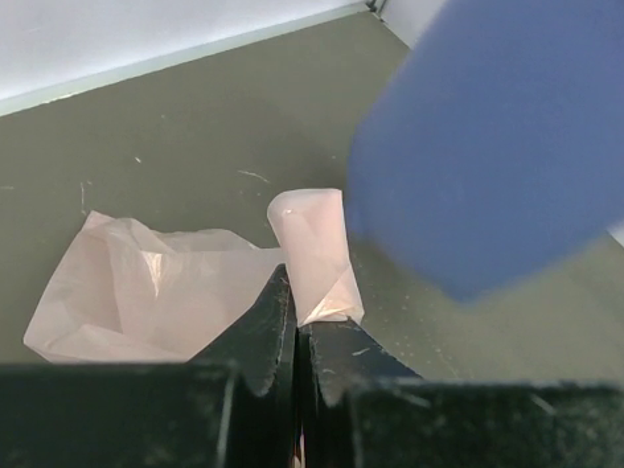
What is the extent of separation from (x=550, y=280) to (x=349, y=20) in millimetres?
535

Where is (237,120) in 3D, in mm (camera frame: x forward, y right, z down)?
(665, -97, -147)

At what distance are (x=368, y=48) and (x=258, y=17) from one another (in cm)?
19.5

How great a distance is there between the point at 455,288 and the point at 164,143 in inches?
14.47

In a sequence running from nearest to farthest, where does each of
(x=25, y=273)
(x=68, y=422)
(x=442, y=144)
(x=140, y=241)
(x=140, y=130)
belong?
1. (x=68, y=422)
2. (x=442, y=144)
3. (x=25, y=273)
4. (x=140, y=241)
5. (x=140, y=130)

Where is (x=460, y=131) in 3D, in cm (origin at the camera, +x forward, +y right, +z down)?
(36.9, 10.6, -7.3)

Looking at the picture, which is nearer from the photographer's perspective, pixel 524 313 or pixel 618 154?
pixel 618 154

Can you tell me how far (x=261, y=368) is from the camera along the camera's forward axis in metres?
0.077

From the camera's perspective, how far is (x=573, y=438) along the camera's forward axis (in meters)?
0.032

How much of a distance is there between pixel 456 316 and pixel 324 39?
490 millimetres

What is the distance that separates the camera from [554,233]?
384 mm

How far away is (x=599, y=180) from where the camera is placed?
33.8 cm

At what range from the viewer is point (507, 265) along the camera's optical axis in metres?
0.421

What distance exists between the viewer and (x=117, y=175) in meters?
0.560

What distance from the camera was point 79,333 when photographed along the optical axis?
17.95 inches

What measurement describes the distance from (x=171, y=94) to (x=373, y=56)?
0.364m

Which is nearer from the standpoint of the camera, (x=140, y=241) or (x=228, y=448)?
(x=228, y=448)

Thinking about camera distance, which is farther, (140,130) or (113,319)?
(140,130)

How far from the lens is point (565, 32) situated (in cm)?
29.5

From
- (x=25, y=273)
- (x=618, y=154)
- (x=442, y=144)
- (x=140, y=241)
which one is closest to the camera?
(x=618, y=154)

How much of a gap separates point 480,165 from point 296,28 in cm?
55.0

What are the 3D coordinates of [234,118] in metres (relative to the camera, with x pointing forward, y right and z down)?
(0.665, -0.101, -0.151)

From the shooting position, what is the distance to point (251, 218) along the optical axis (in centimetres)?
59.0
